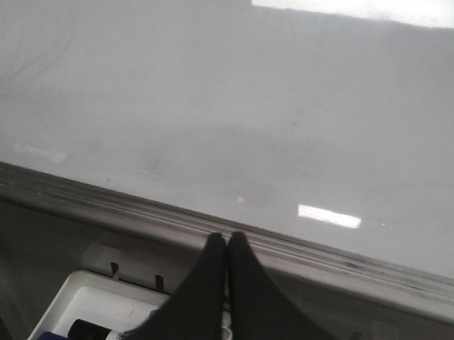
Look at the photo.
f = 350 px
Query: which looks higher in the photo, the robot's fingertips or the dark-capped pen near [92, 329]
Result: The robot's fingertips.
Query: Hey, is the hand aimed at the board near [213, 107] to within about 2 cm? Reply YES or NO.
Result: NO.
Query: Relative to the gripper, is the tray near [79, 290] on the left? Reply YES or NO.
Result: YES.
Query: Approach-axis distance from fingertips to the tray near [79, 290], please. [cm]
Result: 15 cm.
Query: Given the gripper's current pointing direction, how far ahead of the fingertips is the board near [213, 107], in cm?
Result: 10 cm.
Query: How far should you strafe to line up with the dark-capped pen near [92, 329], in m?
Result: Left 0.11 m.
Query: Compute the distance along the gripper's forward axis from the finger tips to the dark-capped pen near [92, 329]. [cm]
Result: 12 cm.
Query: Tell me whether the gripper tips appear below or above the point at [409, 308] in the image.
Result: Above.
